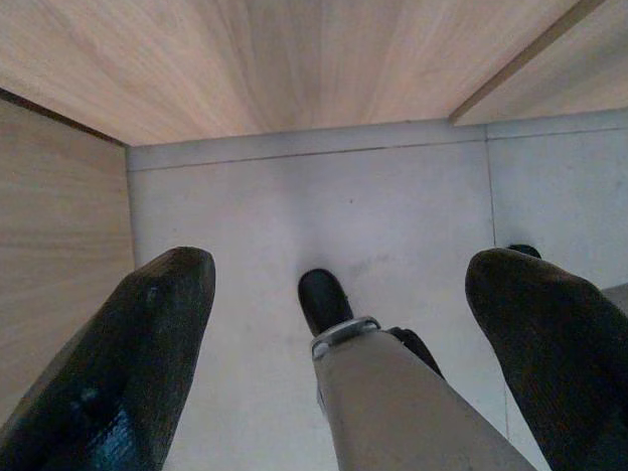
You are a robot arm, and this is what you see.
Question: Which one's nearer, the pale floor @ 292,226 or the spot at pixel 22,356? Tell me briefly.
Answer: Looks like the spot at pixel 22,356.

Question: In this image, is the spot at pixel 413,148 over 0.3 m away from the camera? Answer yes or no.
Answer: Yes.

Question: Does the camera see the spot at pixel 194,58 at a greater distance than the spot at pixel 34,191? Answer yes or no.
Answer: No.

